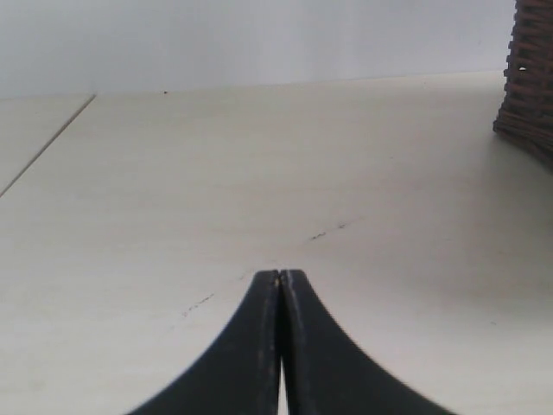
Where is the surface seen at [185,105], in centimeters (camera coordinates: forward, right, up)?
(61.5, -12.9, 12.0)

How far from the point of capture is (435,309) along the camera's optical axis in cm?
30.1

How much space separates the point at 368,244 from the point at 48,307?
0.258 meters

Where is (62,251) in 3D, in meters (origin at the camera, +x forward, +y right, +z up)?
(0.380, -0.188, -0.056)

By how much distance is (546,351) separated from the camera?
267 millimetres

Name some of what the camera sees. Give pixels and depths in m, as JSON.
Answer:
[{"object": "wicker basket", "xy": [528, 78], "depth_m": 0.410}, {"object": "table", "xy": [173, 173], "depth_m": 0.472}]

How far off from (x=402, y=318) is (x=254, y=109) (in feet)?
1.221

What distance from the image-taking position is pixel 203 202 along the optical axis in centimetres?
42.4

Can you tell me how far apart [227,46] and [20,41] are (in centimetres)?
30.1

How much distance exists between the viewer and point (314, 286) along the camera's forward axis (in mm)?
326

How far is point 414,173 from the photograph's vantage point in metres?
0.438

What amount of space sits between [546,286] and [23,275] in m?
0.408

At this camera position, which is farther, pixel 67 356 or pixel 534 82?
pixel 534 82

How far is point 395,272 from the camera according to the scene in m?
0.332

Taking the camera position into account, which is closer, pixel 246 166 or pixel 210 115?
pixel 246 166

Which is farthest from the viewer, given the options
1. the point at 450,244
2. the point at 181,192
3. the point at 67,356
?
the point at 181,192

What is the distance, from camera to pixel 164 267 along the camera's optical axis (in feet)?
1.165

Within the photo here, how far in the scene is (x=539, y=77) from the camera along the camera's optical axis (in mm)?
399
